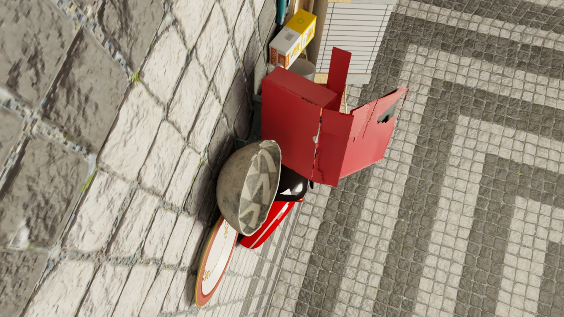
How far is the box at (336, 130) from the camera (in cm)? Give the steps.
Opposite edges: (262, 88), (409, 88)
True span ≈ 28.0 cm
Span in the image = 409 - 262 = 147 px
Focal length ≈ 400 px
Depth = focal length · true span / span in the image = 400 · 28.0 / 147 = 76.2 cm
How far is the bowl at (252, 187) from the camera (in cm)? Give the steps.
Opposite edges: (266, 139), (242, 235)
True span ≈ 18.2 cm
Span in the image = √((266 - 242)² + (235 - 139)²) = 99 px
Depth = focal length · true span / span in the image = 400 · 18.2 / 99 = 73.5 cm
